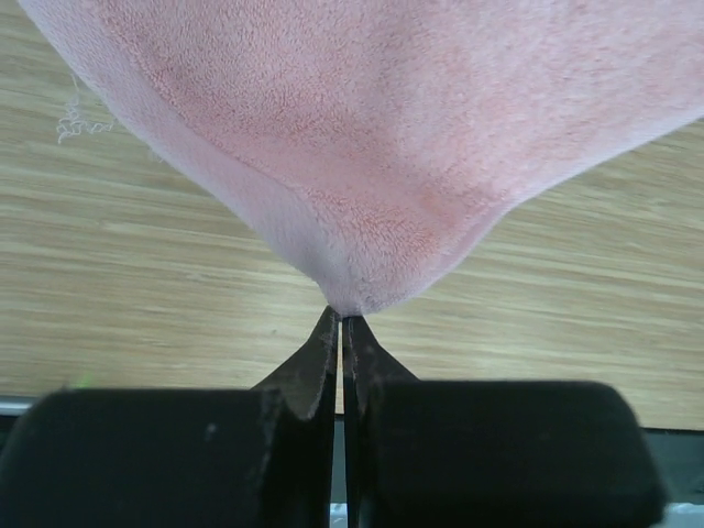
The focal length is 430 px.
Give the depth of the point at [281, 321] relative to the camera.
A) 12.5cm
B) 21.4cm
Answer: B)
Looking at this photo, what's the depth of the point at [55, 150]?
A) 10.7cm
B) 15.1cm
C) 30.4cm
D) 21.4cm
Answer: B)
Camera-to-point at [413, 235] range?
A) 33.4cm
B) 16.2cm
C) 68.6cm
Answer: B)
